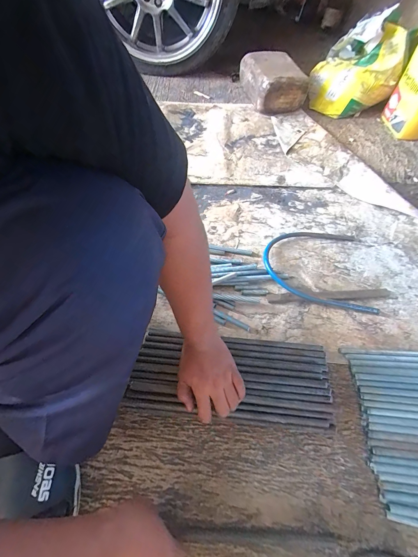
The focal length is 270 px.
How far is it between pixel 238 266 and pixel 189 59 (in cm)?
100.9

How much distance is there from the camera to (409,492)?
44.4 centimetres

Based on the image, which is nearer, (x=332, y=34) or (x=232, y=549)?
(x=232, y=549)

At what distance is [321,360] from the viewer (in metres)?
0.541

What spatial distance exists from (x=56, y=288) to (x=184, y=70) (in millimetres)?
1338

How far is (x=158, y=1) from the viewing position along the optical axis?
0.919 metres

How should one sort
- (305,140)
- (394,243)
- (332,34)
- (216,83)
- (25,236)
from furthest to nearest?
(332,34) → (216,83) → (305,140) → (394,243) → (25,236)

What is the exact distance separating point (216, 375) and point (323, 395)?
192 millimetres

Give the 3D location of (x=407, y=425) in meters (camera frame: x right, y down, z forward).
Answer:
(0.321, 0.235, 0.484)

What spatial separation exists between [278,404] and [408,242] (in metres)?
0.530

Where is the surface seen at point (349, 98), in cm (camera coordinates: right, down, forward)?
(46.5, -60.1, 87.9)

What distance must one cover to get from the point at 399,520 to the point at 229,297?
41.3 cm

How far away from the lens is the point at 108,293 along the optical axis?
18.8cm

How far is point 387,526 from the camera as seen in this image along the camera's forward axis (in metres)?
0.436

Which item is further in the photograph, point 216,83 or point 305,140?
point 216,83

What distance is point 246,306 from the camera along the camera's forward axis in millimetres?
599

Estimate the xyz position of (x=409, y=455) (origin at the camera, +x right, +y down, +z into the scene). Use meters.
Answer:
(0.307, 0.268, 0.463)

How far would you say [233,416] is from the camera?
1.600ft

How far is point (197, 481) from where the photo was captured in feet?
1.485

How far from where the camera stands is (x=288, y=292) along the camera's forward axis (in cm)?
61.1

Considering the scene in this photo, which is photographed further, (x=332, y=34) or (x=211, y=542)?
(x=332, y=34)

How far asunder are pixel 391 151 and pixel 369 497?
89.0 cm

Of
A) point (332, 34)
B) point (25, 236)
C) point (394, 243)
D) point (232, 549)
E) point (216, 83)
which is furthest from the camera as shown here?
point (332, 34)
